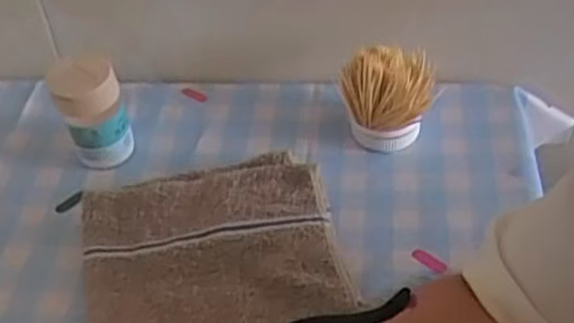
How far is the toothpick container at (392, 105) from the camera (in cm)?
61.2
